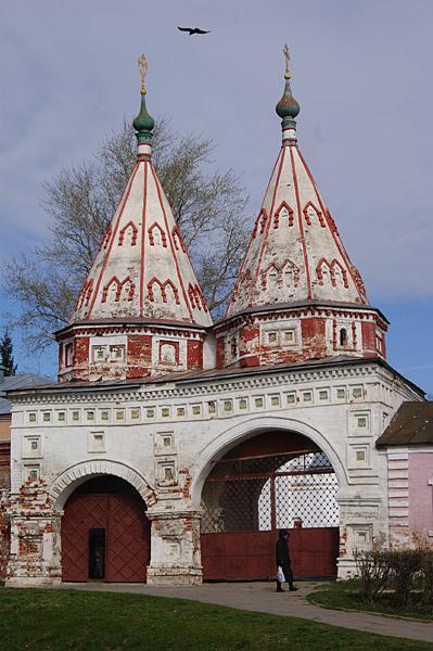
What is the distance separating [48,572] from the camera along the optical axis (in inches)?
763

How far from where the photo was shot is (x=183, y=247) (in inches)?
910

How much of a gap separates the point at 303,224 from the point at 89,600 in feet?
34.5

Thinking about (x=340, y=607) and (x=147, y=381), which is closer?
(x=340, y=607)

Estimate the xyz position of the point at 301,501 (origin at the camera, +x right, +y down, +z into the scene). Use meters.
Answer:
(2.18, 4.55, 25.47)

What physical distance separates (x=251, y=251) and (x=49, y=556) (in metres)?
7.74

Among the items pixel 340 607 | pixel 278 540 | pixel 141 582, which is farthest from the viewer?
pixel 141 582

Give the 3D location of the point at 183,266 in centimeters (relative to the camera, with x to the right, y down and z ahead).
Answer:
(-75, -136, 2270)

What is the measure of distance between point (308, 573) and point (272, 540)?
870mm

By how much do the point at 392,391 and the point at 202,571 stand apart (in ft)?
16.2

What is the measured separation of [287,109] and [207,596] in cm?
1189

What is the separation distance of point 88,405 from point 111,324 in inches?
75.4

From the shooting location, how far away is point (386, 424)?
17.8 metres

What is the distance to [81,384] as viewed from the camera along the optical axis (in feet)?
66.2

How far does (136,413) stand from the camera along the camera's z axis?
64.5 feet

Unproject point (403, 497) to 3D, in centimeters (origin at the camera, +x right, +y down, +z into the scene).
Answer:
(320, 295, 1694)

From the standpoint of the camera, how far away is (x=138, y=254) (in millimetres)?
22031

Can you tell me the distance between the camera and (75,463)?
19.8 meters

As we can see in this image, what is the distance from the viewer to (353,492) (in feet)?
56.4

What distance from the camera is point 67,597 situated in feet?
44.8

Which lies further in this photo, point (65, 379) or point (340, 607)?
point (65, 379)

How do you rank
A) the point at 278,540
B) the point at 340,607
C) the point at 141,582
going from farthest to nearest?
the point at 141,582 > the point at 278,540 > the point at 340,607
